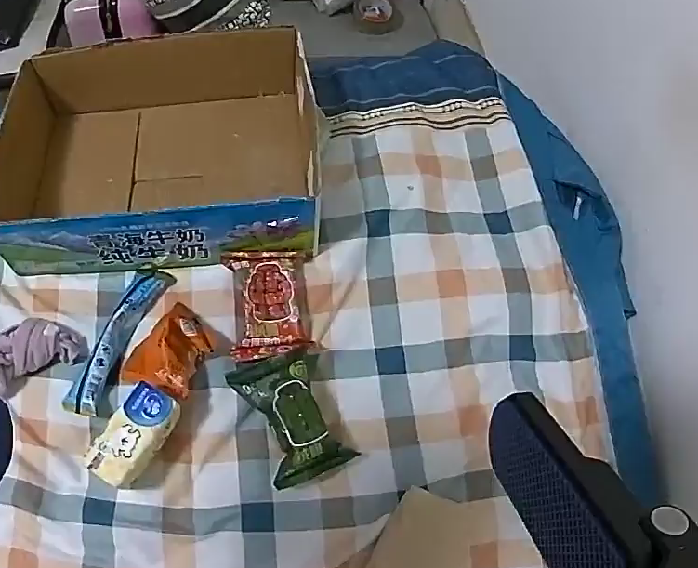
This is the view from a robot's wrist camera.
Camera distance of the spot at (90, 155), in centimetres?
Maybe 73.6 centimetres.
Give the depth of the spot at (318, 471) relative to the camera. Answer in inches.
That's 21.9 inches.
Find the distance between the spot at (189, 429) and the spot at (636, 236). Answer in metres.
~0.550 metres
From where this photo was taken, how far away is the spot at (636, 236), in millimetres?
I'd say 623 millimetres.
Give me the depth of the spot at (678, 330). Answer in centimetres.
Roughly 54.7 centimetres from the viewpoint.
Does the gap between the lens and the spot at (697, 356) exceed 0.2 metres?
yes
